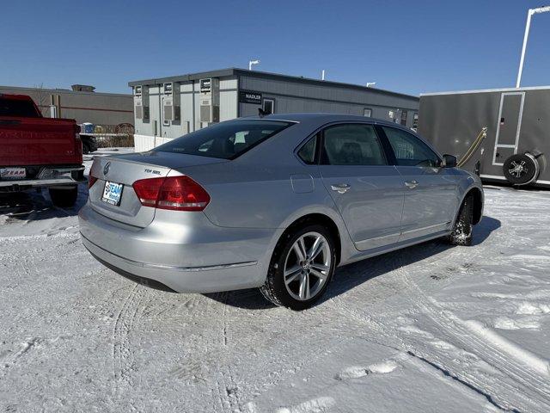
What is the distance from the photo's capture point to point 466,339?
293 cm

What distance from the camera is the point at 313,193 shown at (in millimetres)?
3215

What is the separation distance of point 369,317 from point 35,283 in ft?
9.72

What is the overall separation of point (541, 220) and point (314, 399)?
6.62 metres

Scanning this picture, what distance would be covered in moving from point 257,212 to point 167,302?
124 centimetres

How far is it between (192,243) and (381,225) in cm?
199

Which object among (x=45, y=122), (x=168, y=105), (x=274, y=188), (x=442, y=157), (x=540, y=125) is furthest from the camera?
(x=168, y=105)

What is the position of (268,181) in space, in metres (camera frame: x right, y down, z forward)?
(-0.05, -0.18, 2.97)

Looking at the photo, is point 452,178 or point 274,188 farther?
point 452,178

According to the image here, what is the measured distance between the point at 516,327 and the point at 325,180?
180cm

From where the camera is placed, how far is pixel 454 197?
16.2 ft

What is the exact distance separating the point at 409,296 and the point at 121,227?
2493 mm

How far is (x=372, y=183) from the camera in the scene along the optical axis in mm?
3754

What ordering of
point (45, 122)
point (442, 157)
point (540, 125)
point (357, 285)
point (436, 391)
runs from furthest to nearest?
point (540, 125) > point (45, 122) > point (442, 157) > point (357, 285) > point (436, 391)

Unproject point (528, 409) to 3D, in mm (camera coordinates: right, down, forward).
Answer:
(1333, 1071, 2193)

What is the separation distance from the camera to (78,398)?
225cm

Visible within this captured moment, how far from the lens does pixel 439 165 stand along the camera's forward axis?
4.76m

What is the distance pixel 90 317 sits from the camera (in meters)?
3.16

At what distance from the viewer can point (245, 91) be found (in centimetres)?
1870

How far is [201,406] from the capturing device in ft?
7.24

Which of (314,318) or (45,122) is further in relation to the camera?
(45,122)

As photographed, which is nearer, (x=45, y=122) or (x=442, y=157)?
(x=442, y=157)

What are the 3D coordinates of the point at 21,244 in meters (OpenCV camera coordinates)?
(-3.01, 0.45, 4.93)
